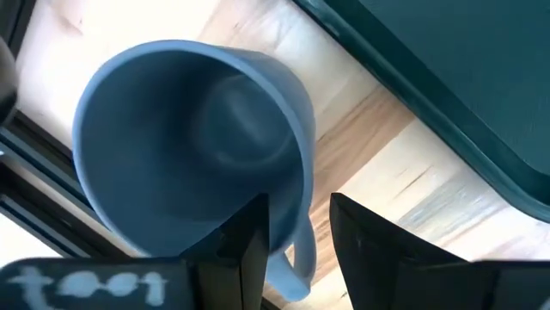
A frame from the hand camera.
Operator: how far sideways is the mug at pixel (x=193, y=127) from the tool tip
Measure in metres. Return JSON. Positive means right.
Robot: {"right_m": -0.063}
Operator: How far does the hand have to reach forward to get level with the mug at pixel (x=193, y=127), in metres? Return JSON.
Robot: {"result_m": 0.075}
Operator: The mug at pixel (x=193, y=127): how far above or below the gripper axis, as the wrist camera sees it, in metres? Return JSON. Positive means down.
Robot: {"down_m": -0.013}
